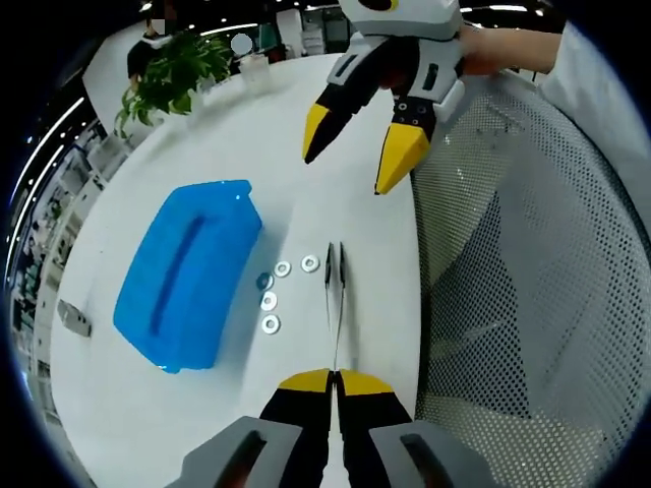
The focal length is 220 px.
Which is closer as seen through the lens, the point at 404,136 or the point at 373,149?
the point at 404,136

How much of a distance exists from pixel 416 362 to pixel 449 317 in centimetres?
6.2

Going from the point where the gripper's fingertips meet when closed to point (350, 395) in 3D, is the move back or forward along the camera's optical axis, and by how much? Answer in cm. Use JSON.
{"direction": "back", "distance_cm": 3.8}

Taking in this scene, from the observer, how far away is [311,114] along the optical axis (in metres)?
0.136

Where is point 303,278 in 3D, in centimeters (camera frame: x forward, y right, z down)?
(17.8, -2.9, 1.1)

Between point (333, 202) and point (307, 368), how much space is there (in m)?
0.157

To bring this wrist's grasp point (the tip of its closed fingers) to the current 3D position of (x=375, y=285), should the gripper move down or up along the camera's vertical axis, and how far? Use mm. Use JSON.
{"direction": "up", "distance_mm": 43}

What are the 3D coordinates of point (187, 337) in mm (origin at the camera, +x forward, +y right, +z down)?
(116, -104, 50)

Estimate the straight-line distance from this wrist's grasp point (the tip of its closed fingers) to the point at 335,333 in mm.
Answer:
41

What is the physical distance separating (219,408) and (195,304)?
3.63 inches

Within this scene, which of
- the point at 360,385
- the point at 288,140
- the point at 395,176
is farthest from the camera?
the point at 288,140

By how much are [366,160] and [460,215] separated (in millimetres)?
131

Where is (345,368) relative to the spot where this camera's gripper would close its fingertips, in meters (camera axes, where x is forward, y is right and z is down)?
(0.027, 0.002, 0.016)

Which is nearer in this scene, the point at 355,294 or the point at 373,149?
the point at 355,294

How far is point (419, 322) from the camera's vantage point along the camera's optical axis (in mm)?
153

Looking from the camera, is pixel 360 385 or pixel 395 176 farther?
pixel 395 176

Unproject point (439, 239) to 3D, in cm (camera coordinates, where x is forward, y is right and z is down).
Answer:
(21.2, 11.0, -2.8)

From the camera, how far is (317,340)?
0.154 meters

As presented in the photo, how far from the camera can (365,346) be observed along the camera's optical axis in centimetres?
14.9

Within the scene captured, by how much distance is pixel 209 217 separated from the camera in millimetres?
218

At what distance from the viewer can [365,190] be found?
218mm

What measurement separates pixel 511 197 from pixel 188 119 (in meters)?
0.926

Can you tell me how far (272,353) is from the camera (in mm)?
151

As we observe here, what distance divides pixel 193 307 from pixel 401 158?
0.538 ft

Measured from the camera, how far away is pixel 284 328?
160mm

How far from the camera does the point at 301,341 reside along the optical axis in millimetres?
154

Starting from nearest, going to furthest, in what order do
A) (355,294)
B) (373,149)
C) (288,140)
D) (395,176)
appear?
(395,176)
(355,294)
(373,149)
(288,140)
